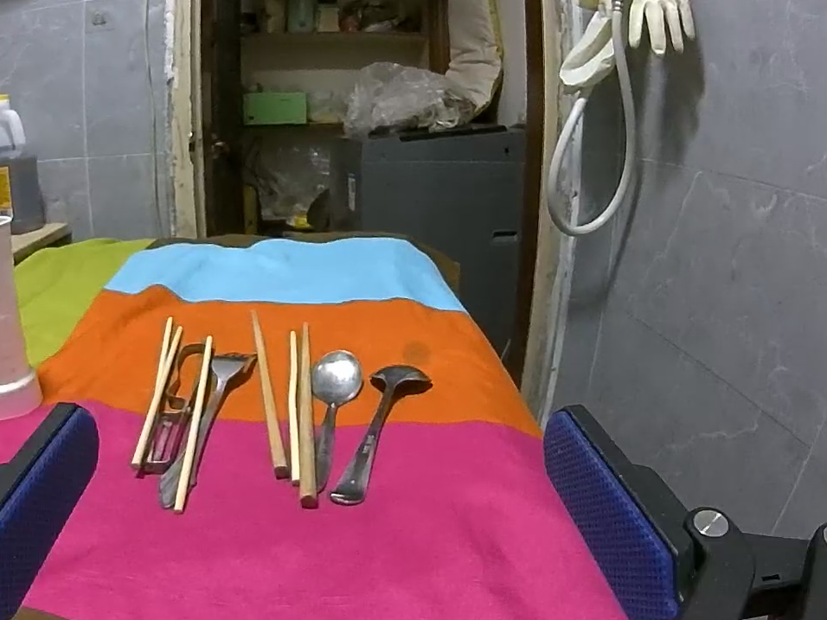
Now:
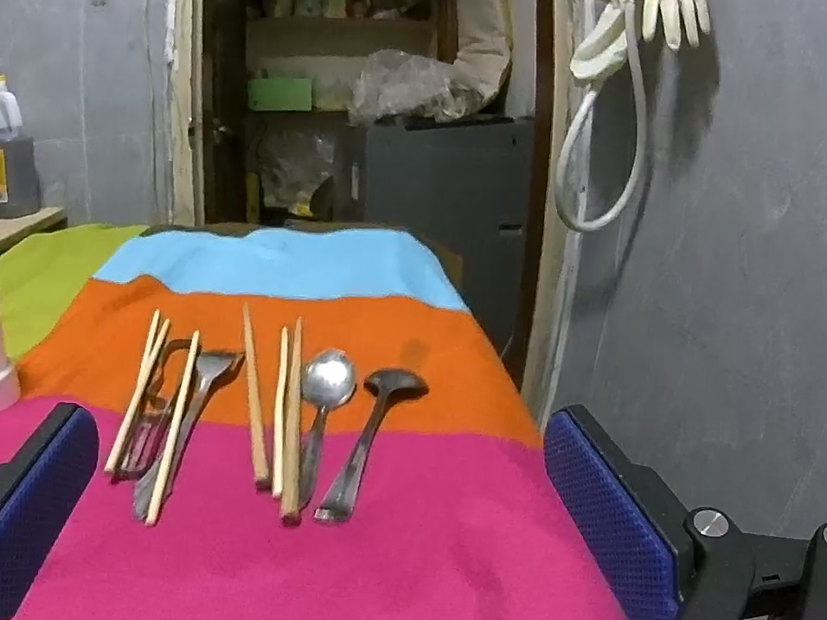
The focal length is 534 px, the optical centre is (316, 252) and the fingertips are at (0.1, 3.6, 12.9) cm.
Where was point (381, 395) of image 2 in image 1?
[387, 390]
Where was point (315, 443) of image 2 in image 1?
[327, 434]
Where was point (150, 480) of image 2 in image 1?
[175, 472]
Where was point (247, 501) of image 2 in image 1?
[268, 488]
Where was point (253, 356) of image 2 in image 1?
[265, 358]
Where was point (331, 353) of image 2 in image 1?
[338, 353]
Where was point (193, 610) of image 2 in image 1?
[222, 587]
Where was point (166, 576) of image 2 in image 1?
[195, 558]
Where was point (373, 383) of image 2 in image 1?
[379, 379]
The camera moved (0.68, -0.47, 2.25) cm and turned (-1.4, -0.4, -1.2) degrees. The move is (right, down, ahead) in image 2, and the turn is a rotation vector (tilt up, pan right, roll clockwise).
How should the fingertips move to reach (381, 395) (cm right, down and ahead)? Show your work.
Same point in image 1: (387, 390)
Lens distortion: small
Corrected for the turn = (387, 390) rotated by (1.4, 0.4, 1.2) degrees = (388, 378)
Disparity in y = 378 - 395 = -17 px
Pixels from centre = 378 - 252 = 126 px
Depth = (focal length * move down - pixels from centre * move ahead) / disparity = (534 * (-0.47) - 126 * 2.25) / (-17) = (-250.98 - 283.5) / (-17) = -534.48 / (-17) = 31.4 cm
Right of the camera ~ 3.9 cm
Down from the camera ~ 8.7 cm
From the fingertips = (right, down, depth) - fingertips = (3.9, 8.7, 31.4) - (0.1, 3.6, 12.9) = (3.8, 5.1, 18.5) cm
Between the fingers? no
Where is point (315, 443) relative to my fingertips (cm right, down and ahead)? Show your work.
Same point in image 1: (327, 434)
Lens distortion: small
Corrected for the turn = (327, 434) rotated by (1.4, 0.4, 1.2) degrees = (327, 420)
Disparity in y = 420 - 443 = -23 px
Pixels from centre = 420 - 252 = 168 px
Depth = (focal length * move down - pixels from centre * move ahead) / disparity = (534 * (-0.47) - 168 * 2.25) / (-23) = (-250.98 - 378) / (-23) = -628.98 / (-23) = 27.3 cm
Right of the camera ~ -0.1 cm
Down from the camera ~ 10.2 cm
From the fingertips = (right, down, depth) - fingertips = (-0.1, 10.2, 27.3) - (0.1, 3.6, 12.9) = (-0.2, 6.6, 14.4) cm
Between the fingers? no
